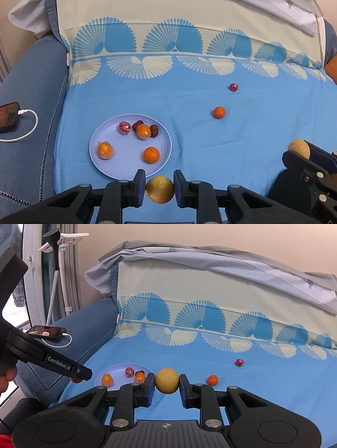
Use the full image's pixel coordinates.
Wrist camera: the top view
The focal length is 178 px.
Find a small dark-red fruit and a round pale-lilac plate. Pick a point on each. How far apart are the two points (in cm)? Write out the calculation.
Small dark-red fruit: pixel (233, 87), depth: about 62.0 cm
Round pale-lilac plate: pixel (98, 159), depth: about 40.4 cm
Offset across the image: about 48.4 cm
Depth offset = 62.0 - 40.4 = 21.6 cm
Straight-line distance = sqrt(offset across the image^2 + depth offset^2) = sqrt(48.4^2 + 21.6^2) = 53.0 cm
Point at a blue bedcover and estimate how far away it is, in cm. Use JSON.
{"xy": [213, 152], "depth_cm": 45.2}
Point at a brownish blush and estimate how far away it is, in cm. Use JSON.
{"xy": [160, 189], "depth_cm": 12.8}
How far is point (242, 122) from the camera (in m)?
0.530
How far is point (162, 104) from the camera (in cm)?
56.4
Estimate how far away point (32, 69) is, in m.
0.422
